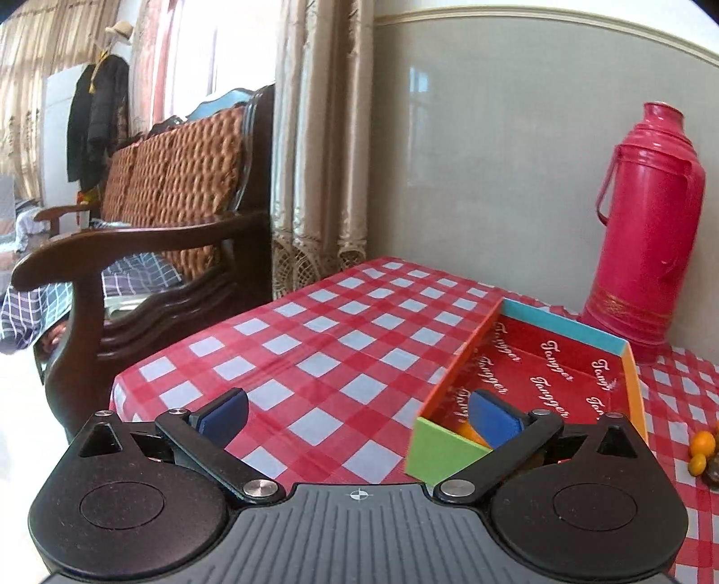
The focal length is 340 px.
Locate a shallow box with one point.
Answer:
[456, 375]

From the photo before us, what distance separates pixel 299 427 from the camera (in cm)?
26.1

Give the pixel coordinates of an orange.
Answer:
[472, 433]

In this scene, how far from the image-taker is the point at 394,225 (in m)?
0.718

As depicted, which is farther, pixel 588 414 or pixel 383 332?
pixel 383 332

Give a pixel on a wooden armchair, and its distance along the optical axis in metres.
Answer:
(135, 251), 0.520 metres

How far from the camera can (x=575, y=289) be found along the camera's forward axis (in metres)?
0.518

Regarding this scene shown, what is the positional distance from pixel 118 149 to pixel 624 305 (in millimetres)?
2302

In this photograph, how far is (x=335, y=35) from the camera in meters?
0.517

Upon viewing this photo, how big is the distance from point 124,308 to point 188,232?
0.776ft

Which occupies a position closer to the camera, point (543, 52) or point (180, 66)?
point (543, 52)

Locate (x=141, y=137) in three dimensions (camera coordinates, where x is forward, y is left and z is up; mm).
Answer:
(1283, 1115, 889)

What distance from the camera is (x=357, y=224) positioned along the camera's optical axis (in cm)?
69.6

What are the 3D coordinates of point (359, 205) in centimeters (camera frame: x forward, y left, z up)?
(68.0, 0.1, 22.1)

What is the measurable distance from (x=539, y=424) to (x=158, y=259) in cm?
108.2

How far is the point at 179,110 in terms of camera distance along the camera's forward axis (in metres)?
1.293

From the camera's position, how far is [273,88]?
66.8 cm

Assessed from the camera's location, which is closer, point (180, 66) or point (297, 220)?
point (297, 220)

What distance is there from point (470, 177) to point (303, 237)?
1.155 ft

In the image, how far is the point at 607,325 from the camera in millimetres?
382
